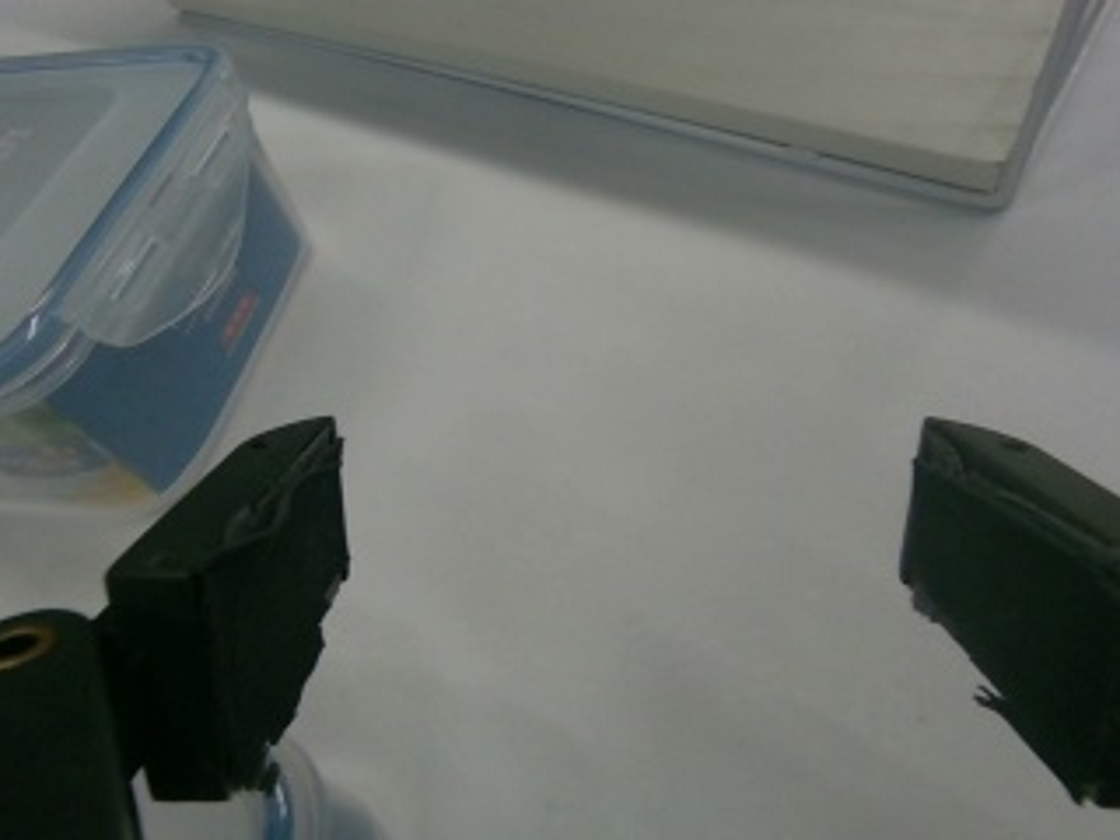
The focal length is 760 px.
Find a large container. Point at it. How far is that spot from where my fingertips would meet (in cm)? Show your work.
Where the fingertips would meet: at (618, 463), depth ≈ 11.2 cm
Large container: at (61, 250), depth ≈ 16.6 cm
Ahead = object depth - fingertip depth = 16.6 - 11.2 = 5.4 cm
Right of the fingertips ≈ -11.8 cm
Down from the fingertips ≈ -4.4 cm
Total distance = √(ahead² + right² + down²) = √(5.4² + (-11.8)² + (-4.4)²) = 13.7 cm
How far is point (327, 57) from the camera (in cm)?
33.5
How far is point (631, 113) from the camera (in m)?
0.266
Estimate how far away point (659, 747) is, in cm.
15.2
